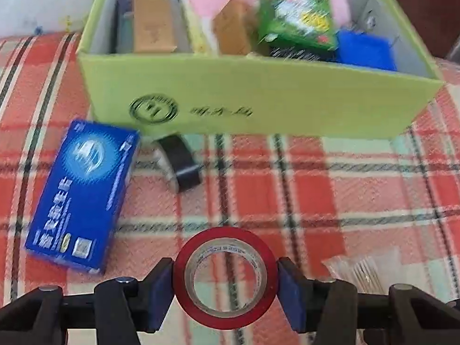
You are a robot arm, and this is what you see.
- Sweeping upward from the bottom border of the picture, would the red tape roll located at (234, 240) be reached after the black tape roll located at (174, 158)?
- no
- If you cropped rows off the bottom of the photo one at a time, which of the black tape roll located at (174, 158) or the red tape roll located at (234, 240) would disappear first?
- the red tape roll
